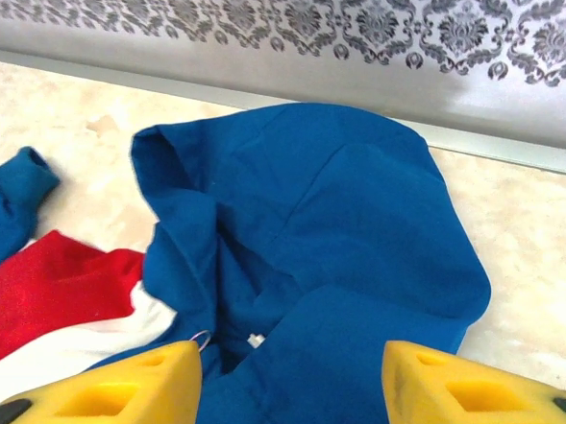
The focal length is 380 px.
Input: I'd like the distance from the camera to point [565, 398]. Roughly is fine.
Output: 63 millimetres
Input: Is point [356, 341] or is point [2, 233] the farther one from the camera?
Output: point [2, 233]
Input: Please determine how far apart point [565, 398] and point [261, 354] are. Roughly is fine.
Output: 171 millimetres
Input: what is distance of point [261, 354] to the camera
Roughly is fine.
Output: 215 millimetres
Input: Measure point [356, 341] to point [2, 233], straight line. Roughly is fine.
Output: 308 millimetres
